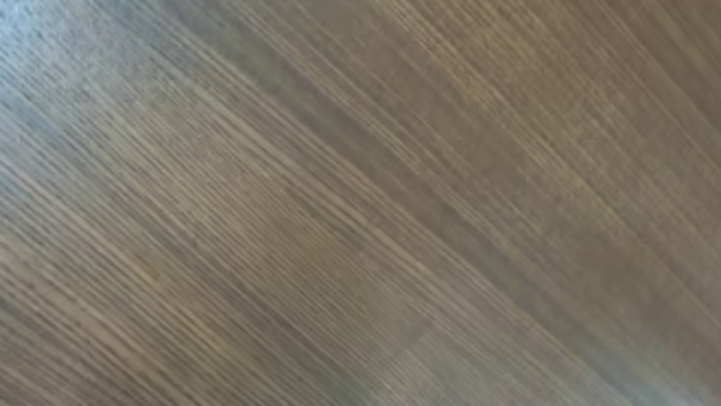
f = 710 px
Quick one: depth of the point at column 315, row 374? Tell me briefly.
The point at column 315, row 374 is at a depth of 30.1 cm.
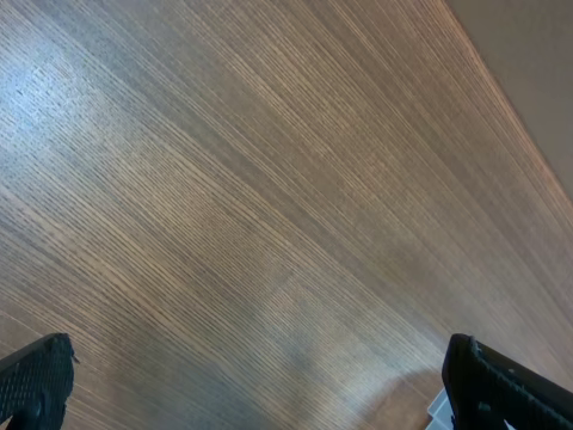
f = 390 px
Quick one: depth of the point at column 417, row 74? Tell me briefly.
The point at column 417, row 74 is at a depth of 35.5 cm.
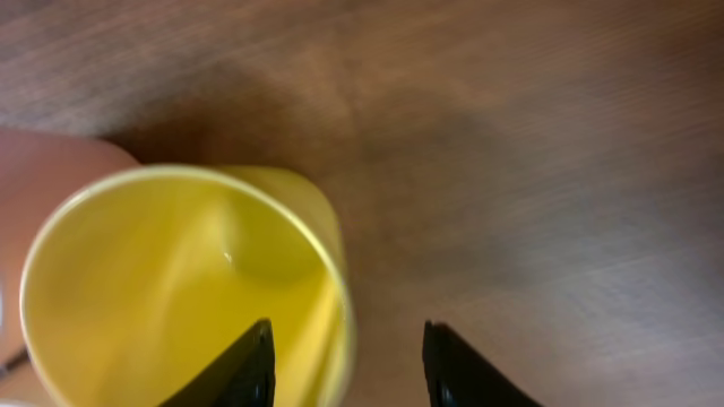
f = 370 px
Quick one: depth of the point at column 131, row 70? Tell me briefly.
The point at column 131, row 70 is at a depth of 15.6 cm.
